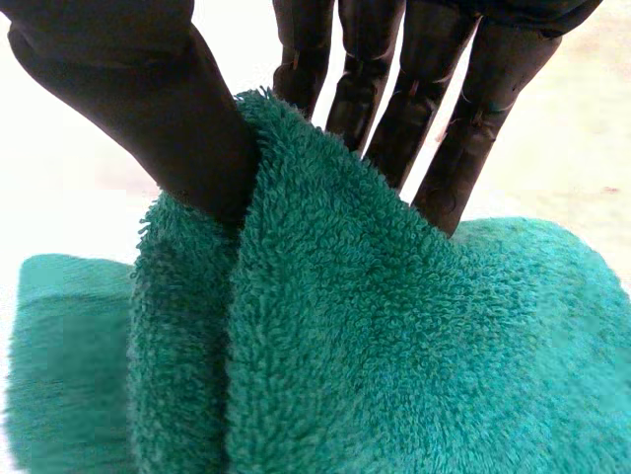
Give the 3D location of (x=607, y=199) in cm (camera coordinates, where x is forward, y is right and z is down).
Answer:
(59.9, 46.1, -5.3)

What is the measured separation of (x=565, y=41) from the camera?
0.673m

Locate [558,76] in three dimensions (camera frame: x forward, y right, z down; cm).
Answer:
(67.7, 43.4, -27.7)

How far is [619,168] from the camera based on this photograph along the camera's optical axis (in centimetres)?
59.1

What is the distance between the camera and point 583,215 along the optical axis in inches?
24.66

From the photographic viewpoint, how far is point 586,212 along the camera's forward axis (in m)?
0.624

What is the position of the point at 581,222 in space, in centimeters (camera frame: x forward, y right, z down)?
(62.8, 43.9, -1.8)

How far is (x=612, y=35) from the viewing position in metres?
0.614

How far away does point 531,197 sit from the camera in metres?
0.699

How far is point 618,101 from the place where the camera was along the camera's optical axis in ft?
1.965

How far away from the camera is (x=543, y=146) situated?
0.688 metres

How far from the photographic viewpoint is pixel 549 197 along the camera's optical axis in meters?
0.673
